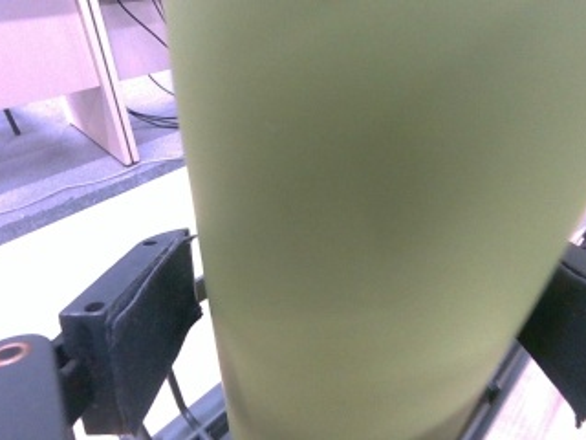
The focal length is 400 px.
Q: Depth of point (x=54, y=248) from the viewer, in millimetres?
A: About 299 mm.
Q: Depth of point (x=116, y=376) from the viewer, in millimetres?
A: About 67 mm.
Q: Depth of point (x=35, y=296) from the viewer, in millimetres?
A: About 264 mm.
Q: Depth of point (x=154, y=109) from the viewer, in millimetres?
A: About 2080 mm.
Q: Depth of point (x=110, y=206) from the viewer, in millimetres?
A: About 341 mm.
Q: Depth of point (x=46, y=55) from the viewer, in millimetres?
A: About 1311 mm.
